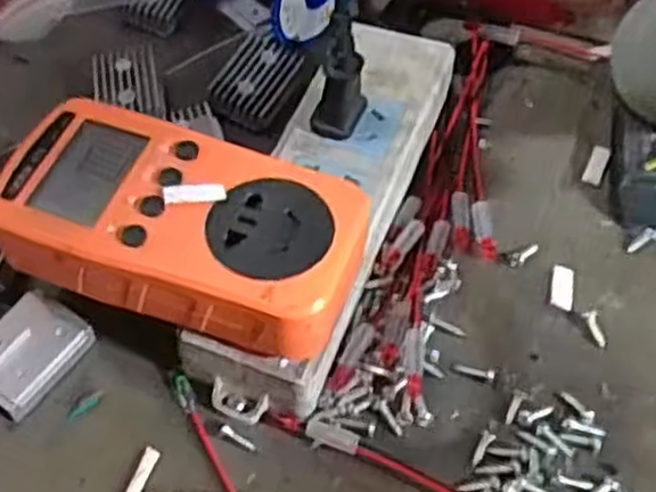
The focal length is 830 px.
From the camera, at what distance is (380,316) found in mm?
330

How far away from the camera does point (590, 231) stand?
371 mm

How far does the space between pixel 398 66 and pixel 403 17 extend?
0.072 metres

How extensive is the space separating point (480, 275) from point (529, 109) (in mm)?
103

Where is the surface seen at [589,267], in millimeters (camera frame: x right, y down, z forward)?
(104, 9, 359)

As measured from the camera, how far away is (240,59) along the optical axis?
0.398 metres

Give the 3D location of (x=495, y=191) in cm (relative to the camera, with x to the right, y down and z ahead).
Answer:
(7.1, -2.3, 37.8)

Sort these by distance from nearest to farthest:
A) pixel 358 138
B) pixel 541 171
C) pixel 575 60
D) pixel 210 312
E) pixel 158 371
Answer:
pixel 210 312 → pixel 158 371 → pixel 358 138 → pixel 541 171 → pixel 575 60

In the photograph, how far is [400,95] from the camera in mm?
365

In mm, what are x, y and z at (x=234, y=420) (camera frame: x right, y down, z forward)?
(-35, 64, 303)

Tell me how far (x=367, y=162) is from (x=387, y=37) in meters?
0.077

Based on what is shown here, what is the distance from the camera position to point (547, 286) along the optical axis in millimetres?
353

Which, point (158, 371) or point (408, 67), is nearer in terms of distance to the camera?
point (158, 371)

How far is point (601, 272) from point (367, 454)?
0.422 feet

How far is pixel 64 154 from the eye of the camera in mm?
295

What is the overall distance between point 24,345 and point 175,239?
8.2 centimetres

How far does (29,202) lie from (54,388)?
7.5 centimetres

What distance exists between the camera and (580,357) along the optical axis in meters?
0.335

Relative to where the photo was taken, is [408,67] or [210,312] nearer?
[210,312]

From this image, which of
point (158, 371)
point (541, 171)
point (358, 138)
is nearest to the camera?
point (158, 371)

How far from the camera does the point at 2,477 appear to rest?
28.8cm

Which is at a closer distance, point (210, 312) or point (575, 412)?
point (210, 312)

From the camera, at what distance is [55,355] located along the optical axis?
30.2 centimetres
